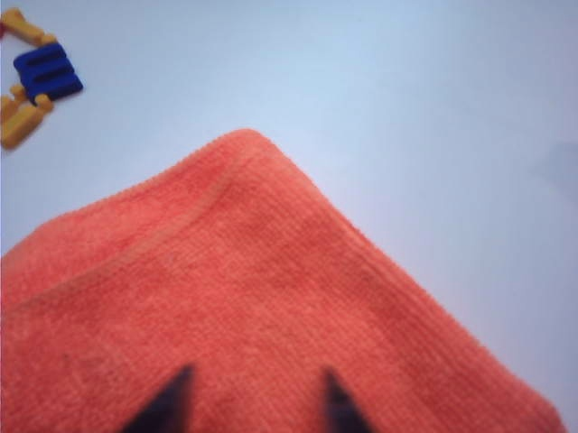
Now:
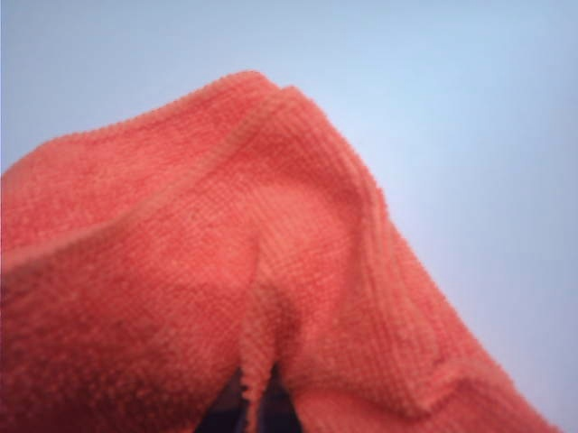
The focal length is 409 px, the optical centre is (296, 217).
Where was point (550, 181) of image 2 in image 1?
out of view
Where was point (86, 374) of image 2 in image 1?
out of view
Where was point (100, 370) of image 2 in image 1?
out of view
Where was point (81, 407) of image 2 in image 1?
out of view
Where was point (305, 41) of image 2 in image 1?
out of view
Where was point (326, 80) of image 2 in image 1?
out of view
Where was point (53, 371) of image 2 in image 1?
out of view
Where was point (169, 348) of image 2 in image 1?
out of view
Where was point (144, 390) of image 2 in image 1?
out of view
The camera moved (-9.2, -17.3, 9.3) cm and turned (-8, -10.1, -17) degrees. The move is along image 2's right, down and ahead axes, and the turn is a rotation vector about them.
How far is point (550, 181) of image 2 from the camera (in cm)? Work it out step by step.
In image 1: out of view, so can't triangulate
Estimated depth: about 12.9 cm
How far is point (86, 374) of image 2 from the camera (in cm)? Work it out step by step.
In image 1: out of view, so can't triangulate
Estimated depth: about 10.9 cm
